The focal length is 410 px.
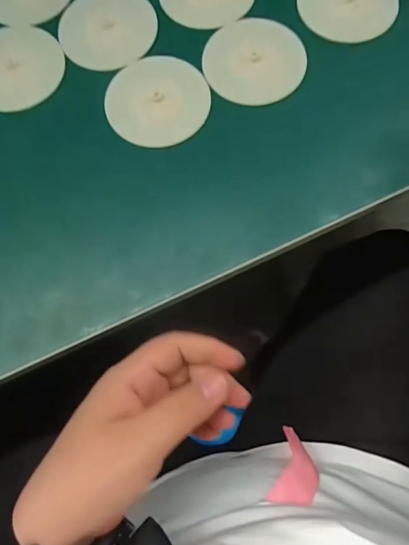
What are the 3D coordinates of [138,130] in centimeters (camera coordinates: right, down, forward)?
(-5.4, -11.5, 33.0)

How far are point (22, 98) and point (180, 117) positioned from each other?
13.3cm

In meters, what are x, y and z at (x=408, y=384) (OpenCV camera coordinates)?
(0.241, 0.132, 0.493)

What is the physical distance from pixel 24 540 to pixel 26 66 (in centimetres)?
34.5

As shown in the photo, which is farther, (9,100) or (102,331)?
(9,100)

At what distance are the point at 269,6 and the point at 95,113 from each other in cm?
18.3

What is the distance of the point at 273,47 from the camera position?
0.35 metres

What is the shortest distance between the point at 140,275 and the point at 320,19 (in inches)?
10.77

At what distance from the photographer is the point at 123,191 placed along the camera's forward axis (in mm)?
321

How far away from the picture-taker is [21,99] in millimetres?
336

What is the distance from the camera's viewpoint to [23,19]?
0.35m

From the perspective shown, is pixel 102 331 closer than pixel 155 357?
No

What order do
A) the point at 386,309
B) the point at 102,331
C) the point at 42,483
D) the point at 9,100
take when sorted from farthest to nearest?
the point at 386,309 → the point at 9,100 → the point at 102,331 → the point at 42,483

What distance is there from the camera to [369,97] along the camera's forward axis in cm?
34.3

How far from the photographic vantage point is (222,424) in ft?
0.86

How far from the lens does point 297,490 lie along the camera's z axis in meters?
0.33

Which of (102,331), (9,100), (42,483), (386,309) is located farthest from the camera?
(386,309)

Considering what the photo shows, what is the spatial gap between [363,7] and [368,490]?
0.42 meters

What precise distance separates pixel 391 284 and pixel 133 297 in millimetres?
356

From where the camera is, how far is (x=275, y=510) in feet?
0.98

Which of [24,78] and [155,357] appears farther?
[24,78]

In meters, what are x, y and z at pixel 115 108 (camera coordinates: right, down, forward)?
(-0.074, -0.135, 0.335)

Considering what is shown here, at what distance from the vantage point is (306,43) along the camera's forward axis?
1.156ft
